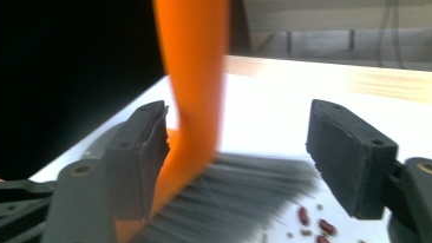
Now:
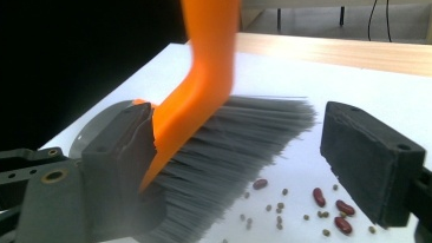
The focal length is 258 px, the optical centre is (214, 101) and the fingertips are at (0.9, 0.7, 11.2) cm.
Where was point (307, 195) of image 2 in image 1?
[292, 213]
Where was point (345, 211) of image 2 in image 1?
[326, 230]
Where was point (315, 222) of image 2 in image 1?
[298, 240]
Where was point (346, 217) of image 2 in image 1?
[327, 236]
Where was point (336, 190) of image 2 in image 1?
[321, 210]
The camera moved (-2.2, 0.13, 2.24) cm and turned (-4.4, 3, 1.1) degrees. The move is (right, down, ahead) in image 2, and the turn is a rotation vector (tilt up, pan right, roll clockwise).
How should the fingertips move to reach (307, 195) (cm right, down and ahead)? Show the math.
In image 1: (292, 213)
Lens distortion: small
Corrected for the turn = (292, 213) rotated by (4.4, -3, -1.1) degrees = (277, 187)
Shift in x = 277 - 307 = -30 px
Pixels from centre = 277 - 214 = 63 px
Depth = (focal length × move right - pixels from centre × move ahead) / shift = (258 × (-2.2) - 63 × 2.24) / (-30) = (-567.6 - 141.12) / (-30) = -708.72 / (-30) = 23.6 cm
Right of the camera = (x - centre x) × depth / focal length = (307 - 214) × 23.6 / 258 = 8.5 cm
Down from the camera = (y - centre y) × depth / focal length = (195 - 101) × 23.6 / 258 = 8.6 cm
Offset = (right, down, depth) - fingertips = (8.5, 8.6, 23.6) - (0.9, 0.7, 11.2) = (7.6, 7.9, 12.4) cm
Between the fingers? no
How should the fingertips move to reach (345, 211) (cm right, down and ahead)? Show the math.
In image 1: (326, 230)
Lens distortion: small
Corrected for the turn = (326, 230) rotated by (4.4, -3, -1.1) degrees = (309, 202)
Shift in x = 309 - 345 = -36 px
Pixels from centre = 309 - 214 = 95 px
Depth = (focal length × move right - pixels from centre × move ahead) / shift = (258 × (-2.2) - 95 × 2.24) / (-36) = (-567.6 - 212.8) / (-36) = -780.4 / (-36) = 21.7 cm
Right of the camera ≈ 11.2 cm
Down from the camera ≈ 9.4 cm
Offset = (right, down, depth) - fingertips = (11.2, 9.4, 21.7) - (0.9, 0.7, 11.2) = (10.3, 8.7, 10.5) cm
Between the fingers? no
